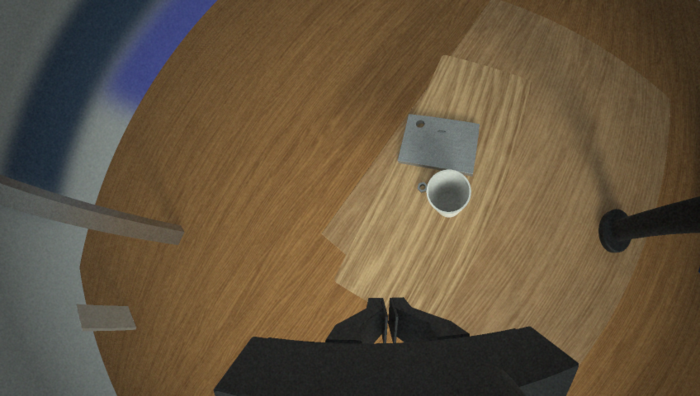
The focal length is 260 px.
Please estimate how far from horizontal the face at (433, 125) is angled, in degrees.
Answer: 0°
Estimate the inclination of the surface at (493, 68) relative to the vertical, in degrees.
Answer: 87°
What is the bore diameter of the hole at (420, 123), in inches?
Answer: 0.8 in
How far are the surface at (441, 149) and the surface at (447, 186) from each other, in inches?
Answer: 3.5 in
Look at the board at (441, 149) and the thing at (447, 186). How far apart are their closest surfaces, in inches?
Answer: 1.5 in
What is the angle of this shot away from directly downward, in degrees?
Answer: 25°
